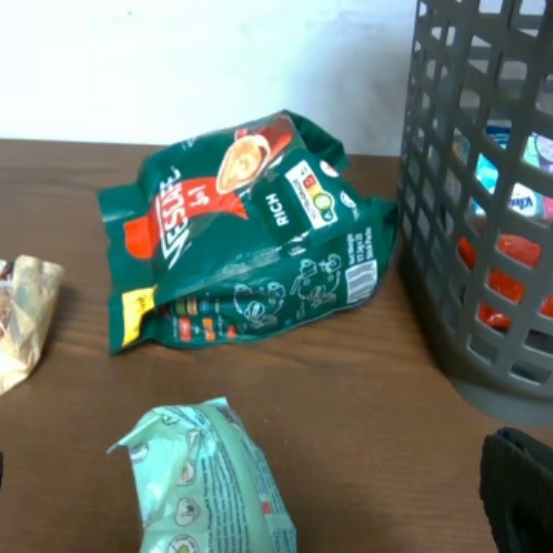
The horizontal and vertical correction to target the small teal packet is 0.4 inches to the left and 4.0 inches down.
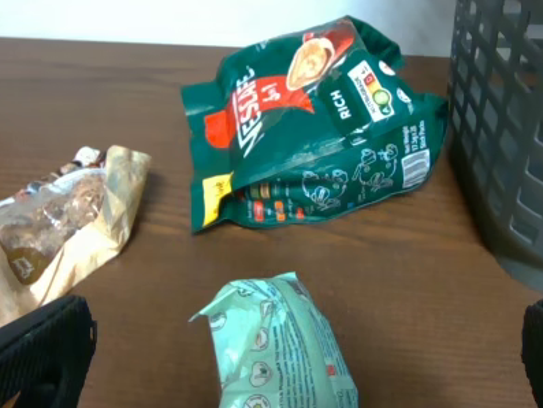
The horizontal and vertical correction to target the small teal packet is 0.4 inches to the left and 4.0 inches down.
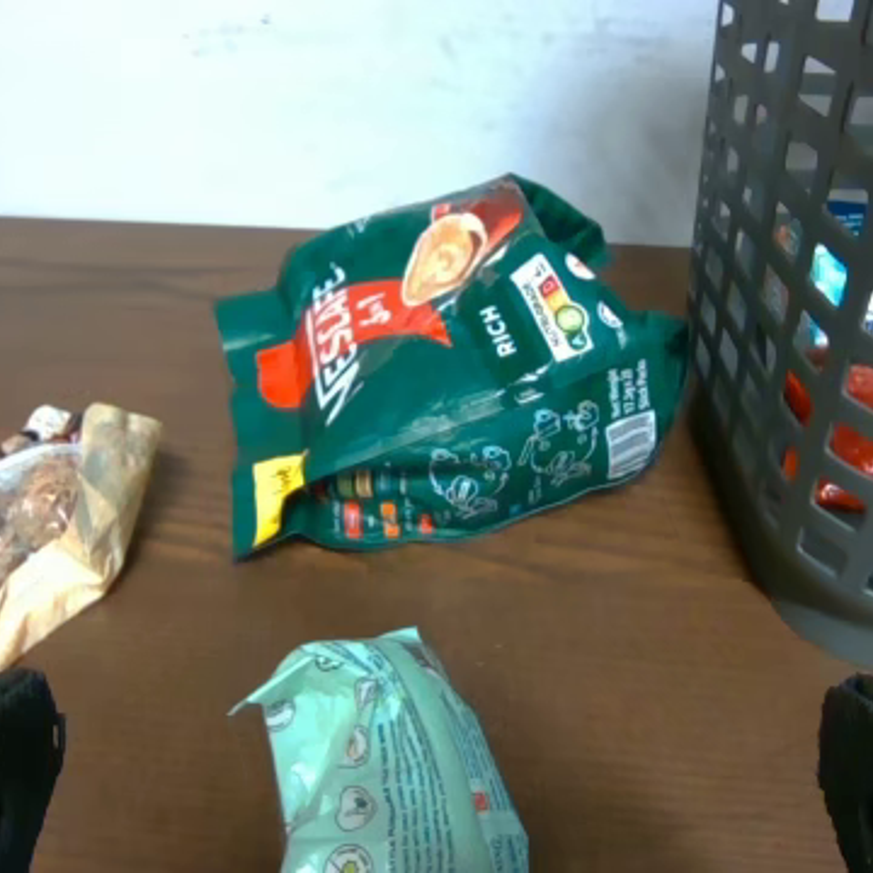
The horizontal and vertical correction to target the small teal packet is 0.4 inches to the left and 4.0 inches down.
